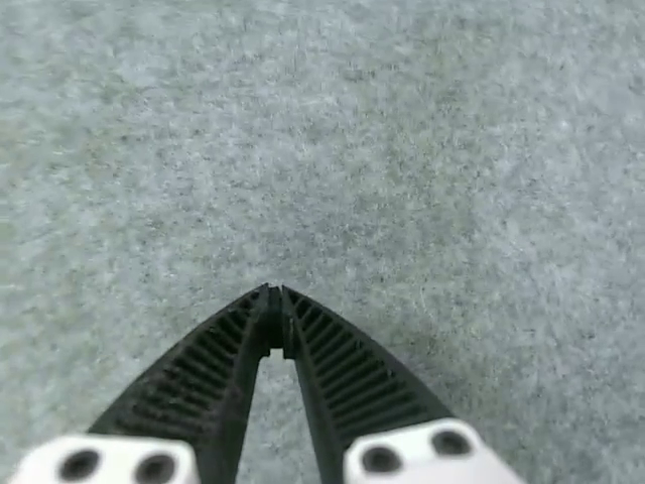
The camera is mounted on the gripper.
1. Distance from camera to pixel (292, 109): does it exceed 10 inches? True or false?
False.
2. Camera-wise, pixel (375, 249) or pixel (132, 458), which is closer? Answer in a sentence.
Of pixel (375, 249) and pixel (132, 458), the lower depth value goes to pixel (132, 458).
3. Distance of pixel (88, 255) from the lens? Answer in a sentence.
In this image, the depth of pixel (88, 255) is roughly 6.5 inches.
